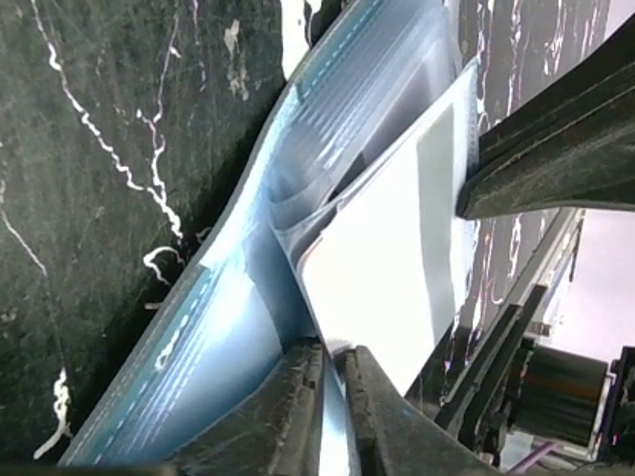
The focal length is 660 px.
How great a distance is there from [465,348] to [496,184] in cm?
19.1

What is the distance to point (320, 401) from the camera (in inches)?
5.27

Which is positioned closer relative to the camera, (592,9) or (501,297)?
(501,297)

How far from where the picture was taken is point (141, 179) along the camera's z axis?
0.330 ft

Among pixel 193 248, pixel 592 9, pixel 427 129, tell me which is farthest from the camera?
pixel 592 9

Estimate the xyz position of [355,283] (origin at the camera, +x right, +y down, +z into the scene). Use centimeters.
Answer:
(0.8, 1.0, 13.7)

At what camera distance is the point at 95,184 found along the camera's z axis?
0.092 metres

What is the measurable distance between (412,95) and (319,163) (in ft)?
0.095

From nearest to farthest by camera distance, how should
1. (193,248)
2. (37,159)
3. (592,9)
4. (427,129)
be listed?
(37,159), (193,248), (427,129), (592,9)

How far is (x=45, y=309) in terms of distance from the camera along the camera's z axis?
88 millimetres

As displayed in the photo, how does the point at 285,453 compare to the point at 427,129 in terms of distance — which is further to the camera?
the point at 427,129

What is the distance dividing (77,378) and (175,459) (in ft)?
0.078

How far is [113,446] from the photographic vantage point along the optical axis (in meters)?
0.096

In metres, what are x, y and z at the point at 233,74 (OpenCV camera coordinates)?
(-0.014, -0.028, 0.115)

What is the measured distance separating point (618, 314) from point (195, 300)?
68.6cm

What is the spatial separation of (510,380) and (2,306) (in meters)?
0.394

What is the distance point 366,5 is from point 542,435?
37.1 cm

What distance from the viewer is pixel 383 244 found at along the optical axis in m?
0.141

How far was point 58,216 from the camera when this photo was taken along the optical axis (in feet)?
0.289

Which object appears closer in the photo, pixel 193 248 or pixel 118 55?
pixel 118 55

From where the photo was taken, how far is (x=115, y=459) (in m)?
0.096

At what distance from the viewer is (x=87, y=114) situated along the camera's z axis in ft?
0.293

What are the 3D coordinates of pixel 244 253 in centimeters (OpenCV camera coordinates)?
(-1.3, 0.3, 11.6)
